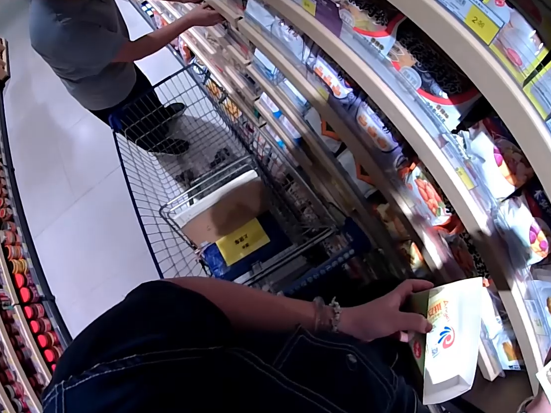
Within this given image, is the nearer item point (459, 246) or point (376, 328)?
point (376, 328)

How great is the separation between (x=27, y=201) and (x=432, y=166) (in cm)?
235.4

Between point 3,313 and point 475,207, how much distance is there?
6.438ft

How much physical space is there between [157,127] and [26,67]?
2.360 metres

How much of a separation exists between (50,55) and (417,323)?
40.76 inches

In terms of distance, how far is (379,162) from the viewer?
0.649 meters

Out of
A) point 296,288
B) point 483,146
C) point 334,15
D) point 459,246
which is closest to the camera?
point 483,146

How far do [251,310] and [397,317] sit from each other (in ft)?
0.513

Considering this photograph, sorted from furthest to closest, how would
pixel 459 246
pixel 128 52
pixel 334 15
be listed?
pixel 128 52 > pixel 459 246 > pixel 334 15

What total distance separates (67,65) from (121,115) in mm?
296

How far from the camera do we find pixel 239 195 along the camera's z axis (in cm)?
83.5

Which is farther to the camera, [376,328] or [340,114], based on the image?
[340,114]

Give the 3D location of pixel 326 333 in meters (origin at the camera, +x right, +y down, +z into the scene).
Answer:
(0.057, 0.134, 0.304)

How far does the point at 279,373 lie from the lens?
0.184 meters

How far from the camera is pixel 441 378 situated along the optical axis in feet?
1.087

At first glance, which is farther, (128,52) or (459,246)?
(128,52)

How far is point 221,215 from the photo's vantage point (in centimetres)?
85.5

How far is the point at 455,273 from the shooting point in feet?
1.865

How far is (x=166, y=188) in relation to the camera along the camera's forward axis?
1.287 m

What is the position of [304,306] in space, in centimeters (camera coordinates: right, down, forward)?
(3.4, 11.0, 32.8)

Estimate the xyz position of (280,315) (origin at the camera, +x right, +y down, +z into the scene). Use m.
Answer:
(0.006, 0.116, 0.314)

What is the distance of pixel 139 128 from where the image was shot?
1.096 metres

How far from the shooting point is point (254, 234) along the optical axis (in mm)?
939
